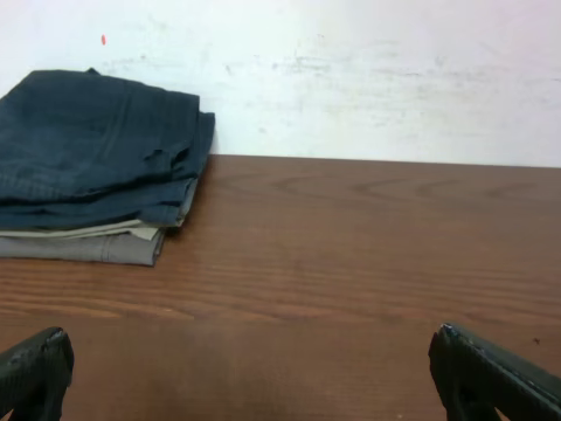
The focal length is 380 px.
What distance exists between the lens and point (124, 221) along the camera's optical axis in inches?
14.38

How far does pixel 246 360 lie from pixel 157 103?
369 millimetres

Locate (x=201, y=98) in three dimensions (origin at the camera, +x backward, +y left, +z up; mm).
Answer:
(-564, 119, 168)

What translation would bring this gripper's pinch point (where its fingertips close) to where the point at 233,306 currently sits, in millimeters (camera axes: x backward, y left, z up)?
(-236, 34, -51)

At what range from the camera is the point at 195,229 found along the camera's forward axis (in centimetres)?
42.6

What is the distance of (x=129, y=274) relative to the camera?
0.354 meters

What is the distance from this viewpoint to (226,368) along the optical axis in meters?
0.277

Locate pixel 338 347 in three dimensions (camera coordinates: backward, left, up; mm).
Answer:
(-305, -45, -109)

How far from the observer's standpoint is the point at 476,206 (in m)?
0.527

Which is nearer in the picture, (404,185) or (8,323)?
(8,323)

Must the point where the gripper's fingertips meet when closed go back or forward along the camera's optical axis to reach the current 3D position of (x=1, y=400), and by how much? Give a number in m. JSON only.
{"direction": "back", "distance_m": 0.029}

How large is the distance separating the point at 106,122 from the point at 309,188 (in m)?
0.283

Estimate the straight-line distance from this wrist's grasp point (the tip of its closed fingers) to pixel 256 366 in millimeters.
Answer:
205

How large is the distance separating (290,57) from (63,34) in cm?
31.9

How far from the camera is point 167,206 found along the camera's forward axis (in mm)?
383

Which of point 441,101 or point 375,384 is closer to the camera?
point 375,384

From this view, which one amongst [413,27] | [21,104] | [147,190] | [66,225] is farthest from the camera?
[413,27]

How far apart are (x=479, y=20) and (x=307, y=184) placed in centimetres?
32.5

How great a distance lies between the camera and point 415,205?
517 mm

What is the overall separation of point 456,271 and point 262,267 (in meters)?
0.200

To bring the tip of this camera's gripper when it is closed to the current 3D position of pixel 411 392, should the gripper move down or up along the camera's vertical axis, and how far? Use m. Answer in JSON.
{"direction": "down", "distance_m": 0.096}

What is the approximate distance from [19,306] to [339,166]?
1.503 feet

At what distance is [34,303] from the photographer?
1.022 feet

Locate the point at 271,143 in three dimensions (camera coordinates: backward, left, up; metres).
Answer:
(-0.608, 0.015, 0.107)

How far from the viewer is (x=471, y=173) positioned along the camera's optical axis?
62.3cm

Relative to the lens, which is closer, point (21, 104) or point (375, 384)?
point (375, 384)

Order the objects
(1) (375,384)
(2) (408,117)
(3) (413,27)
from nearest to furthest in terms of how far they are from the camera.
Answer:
1. (1) (375,384)
2. (3) (413,27)
3. (2) (408,117)
